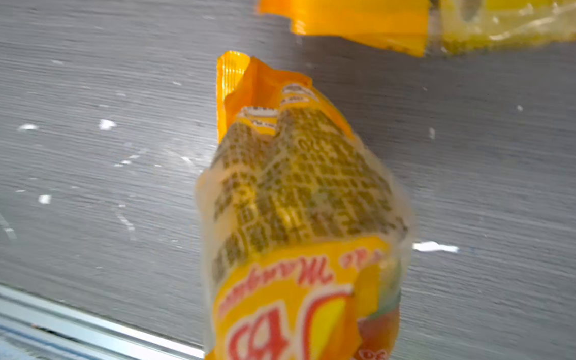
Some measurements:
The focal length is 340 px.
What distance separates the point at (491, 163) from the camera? Approx. 188 millimetres
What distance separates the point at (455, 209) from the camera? Approx. 205 millimetres
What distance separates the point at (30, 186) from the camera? Approx. 297 millimetres
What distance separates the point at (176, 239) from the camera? Approx. 277 millimetres
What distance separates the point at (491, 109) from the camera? Approx. 176 millimetres
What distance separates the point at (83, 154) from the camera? Approx. 264 millimetres
